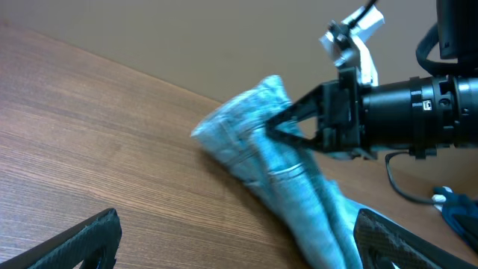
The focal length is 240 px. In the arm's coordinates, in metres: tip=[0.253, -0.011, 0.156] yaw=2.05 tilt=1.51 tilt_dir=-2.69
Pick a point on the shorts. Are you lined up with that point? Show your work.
Shorts: at (269, 161)
Spot straight below the gripper: below the image
Gap right in the image ≈ 0.065 m
Gap up in the image ≈ 0.155 m
Image right, in the arm's axes = (cos(yaw), sin(yaw)) = (cos(2.05), sin(2.05)) = (-0.461, 0.887)
Image up, in the arm's axes = (-sin(yaw), cos(yaw)) = (-0.887, -0.461)
Move = gap right × image right + gap up × image up = 0.065 × (-0.461, 0.887) + 0.155 × (-0.887, -0.461) = (-0.167, -0.014) m
Target = tip + move = (0.253, -0.011) + (-0.167, -0.014) = (0.086, -0.025) m
Length of the move = √((-0.167)² + (-0.014)²) = 0.168 m
Lined up (within 0.02 m)? 0.168 ≥ 0.02, so no
